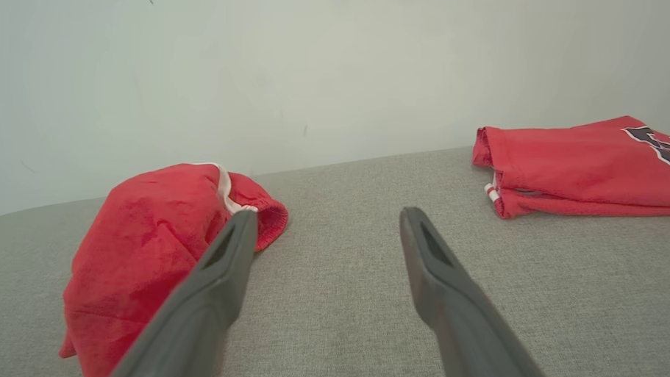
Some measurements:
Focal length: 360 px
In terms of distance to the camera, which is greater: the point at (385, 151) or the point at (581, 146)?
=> It would be the point at (385, 151).
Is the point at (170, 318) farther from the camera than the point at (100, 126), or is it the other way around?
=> The point at (100, 126) sits farther back.
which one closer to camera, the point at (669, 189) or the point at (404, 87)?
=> The point at (669, 189) is closest.
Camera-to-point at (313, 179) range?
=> Its depth is about 45.4 cm.
